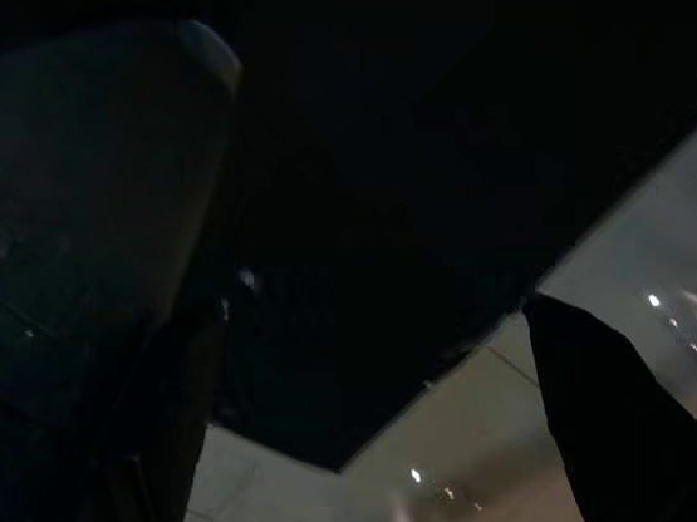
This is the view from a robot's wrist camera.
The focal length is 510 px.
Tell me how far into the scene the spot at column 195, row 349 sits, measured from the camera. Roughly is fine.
Looks like 9 centimetres.
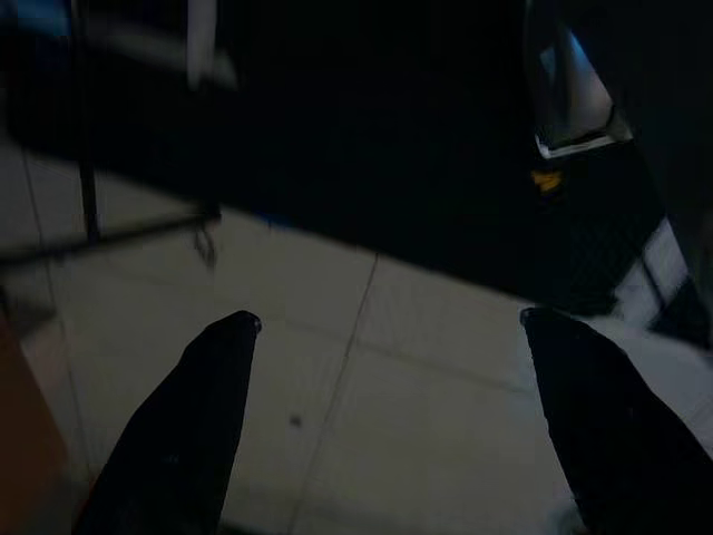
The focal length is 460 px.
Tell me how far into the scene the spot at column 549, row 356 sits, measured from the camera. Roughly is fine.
Looks like 9 centimetres.
